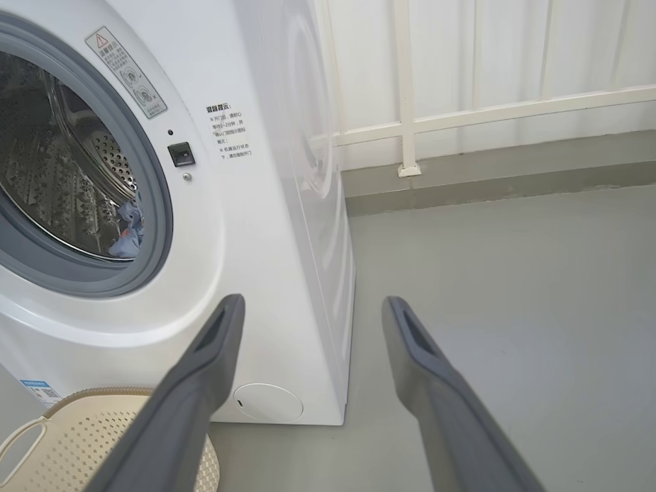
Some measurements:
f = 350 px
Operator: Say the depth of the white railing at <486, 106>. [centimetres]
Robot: 106.4 centimeters.
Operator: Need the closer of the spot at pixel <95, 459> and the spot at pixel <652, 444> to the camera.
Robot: The spot at pixel <652, 444>.
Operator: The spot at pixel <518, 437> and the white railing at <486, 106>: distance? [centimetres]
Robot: 91.3 centimeters.
